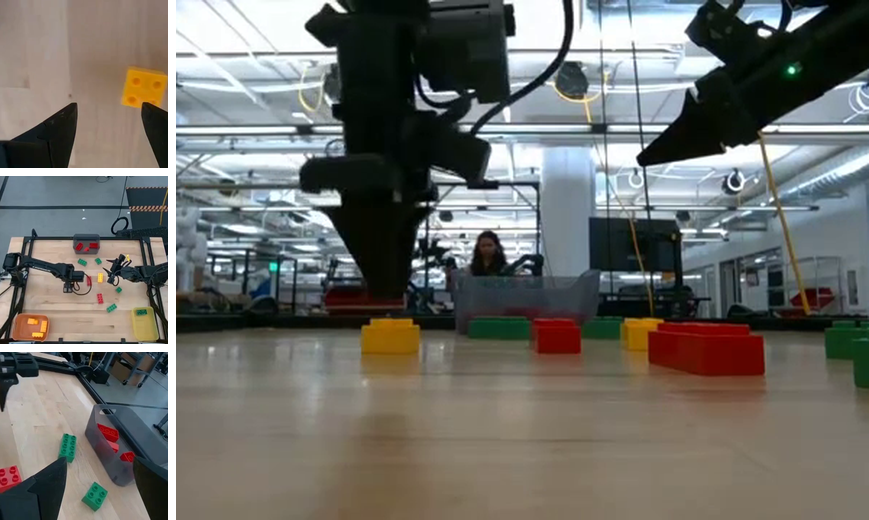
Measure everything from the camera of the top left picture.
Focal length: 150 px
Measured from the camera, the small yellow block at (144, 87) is 12 centimetres away.
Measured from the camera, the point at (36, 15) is 15 centimetres away.
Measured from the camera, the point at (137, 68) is 13 centimetres away.
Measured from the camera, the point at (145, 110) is 10 centimetres away.
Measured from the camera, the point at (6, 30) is 16 centimetres away.
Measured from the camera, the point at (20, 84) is 17 centimetres away.
